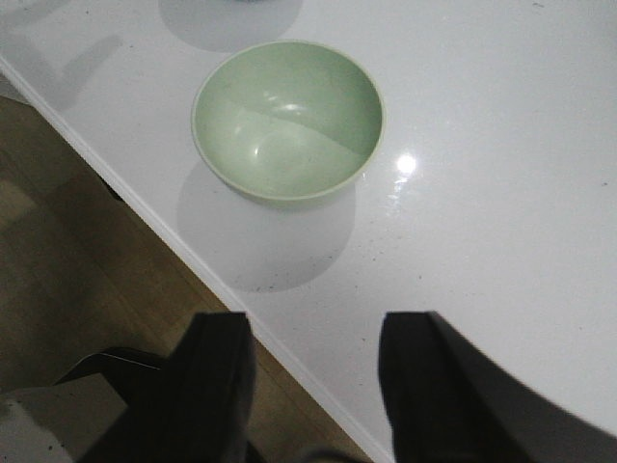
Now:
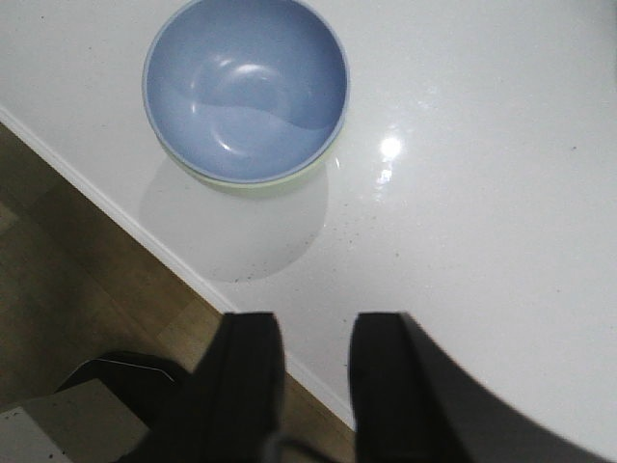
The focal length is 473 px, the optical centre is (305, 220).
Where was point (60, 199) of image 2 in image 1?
[78, 191]
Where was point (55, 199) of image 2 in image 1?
[73, 191]
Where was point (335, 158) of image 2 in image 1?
[364, 178]
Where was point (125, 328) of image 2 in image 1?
[131, 325]
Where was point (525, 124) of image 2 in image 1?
[556, 157]
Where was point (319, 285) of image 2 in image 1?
[340, 300]
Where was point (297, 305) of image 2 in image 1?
[317, 318]
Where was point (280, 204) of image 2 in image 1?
[306, 216]
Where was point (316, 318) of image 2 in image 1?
[335, 333]
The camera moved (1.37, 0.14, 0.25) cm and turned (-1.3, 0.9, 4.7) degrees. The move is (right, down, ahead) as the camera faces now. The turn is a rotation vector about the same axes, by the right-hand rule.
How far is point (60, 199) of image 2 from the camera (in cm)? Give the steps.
In image 1: (78, 191)
Lens distortion: small
Corrected for the turn = (78, 191) rotated by (1.3, -0.9, -4.7) degrees = (66, 199)
Parallax in x = 66 - 60 = 6 px, too small to triangulate
Depth ≈ 117.5 cm
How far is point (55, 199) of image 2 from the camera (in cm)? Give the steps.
In image 1: (73, 191)
Lens distortion: small
Corrected for the turn = (73, 191) rotated by (1.3, -0.9, -4.7) degrees = (61, 200)
Parallax in x = 61 - 55 = 6 px, too small to triangulate
Depth ≈ 117.5 cm
